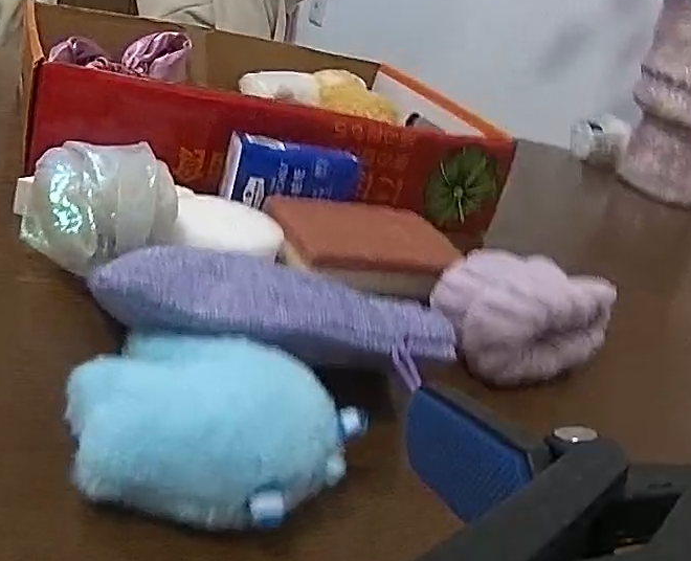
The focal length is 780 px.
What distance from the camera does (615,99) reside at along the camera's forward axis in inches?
43.02

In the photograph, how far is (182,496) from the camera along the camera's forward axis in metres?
0.21

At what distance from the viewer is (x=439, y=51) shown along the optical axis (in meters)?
1.52

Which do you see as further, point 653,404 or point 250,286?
point 653,404

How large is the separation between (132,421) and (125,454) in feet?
0.03

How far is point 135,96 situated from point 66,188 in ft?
0.38

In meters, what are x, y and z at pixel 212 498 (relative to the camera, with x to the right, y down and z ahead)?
(-0.036, 0.063, 0.216)

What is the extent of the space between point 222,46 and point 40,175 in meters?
0.36

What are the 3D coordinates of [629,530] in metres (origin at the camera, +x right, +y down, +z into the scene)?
(0.038, 0.032, 0.093)

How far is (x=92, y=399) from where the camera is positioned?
8.82 inches

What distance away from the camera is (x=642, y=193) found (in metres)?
0.90

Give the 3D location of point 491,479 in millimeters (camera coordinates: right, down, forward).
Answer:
(25, 32, 124)

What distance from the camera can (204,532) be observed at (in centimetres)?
22.7

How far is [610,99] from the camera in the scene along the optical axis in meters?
1.10

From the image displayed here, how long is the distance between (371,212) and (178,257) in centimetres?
17.4

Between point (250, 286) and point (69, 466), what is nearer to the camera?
point (69, 466)

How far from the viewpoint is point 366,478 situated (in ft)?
0.91

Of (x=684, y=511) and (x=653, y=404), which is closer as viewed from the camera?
(x=684, y=511)

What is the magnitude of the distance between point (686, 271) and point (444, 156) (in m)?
0.29

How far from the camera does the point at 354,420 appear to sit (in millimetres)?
260

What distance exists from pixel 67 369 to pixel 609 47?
1032 mm

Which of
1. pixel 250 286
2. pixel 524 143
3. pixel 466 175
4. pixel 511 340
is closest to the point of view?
pixel 250 286

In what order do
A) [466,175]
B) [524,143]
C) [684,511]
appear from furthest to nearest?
[524,143] > [466,175] > [684,511]
